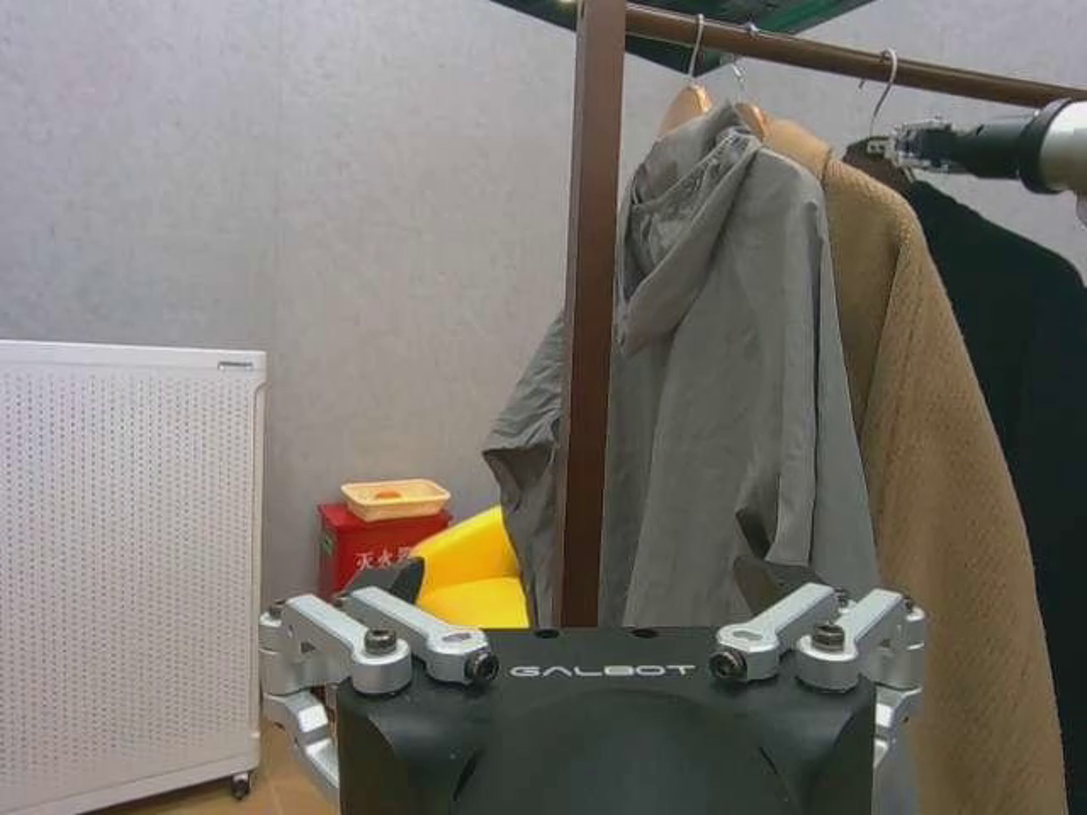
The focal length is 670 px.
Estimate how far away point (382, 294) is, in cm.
202.0
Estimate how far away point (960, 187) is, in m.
1.674
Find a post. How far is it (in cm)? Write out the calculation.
Position in the image: (590, 428)
Opposite edges: (566, 311), (612, 314)
Size in the image = √((612 − 566)² + (314 − 311)²) = 46 px
Physical size ≈ 3.9 cm
Distance = focal length × physical size / size in the image = 670 × 3.9 / 46 = 56.8 cm
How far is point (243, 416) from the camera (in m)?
1.394
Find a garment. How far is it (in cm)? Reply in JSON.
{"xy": [953, 547], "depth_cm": 42.1}
